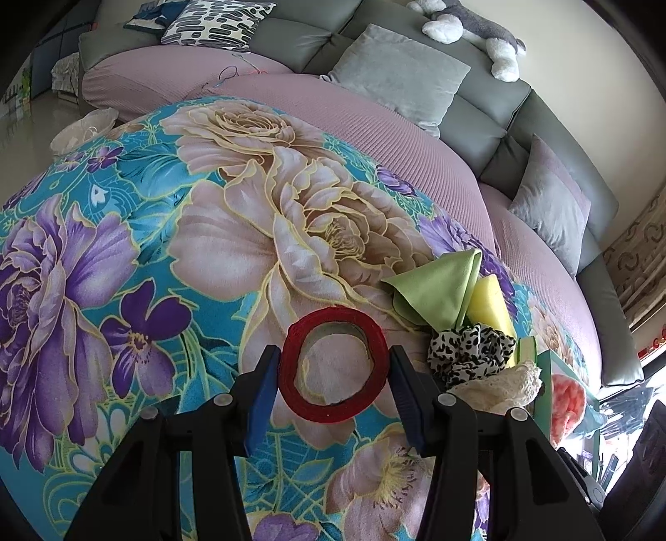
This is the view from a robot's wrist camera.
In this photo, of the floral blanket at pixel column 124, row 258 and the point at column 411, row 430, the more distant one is the floral blanket at pixel column 124, row 258.
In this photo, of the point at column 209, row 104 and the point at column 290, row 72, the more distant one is the point at column 290, row 72.
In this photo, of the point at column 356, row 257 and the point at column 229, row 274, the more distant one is the point at column 356, row 257.
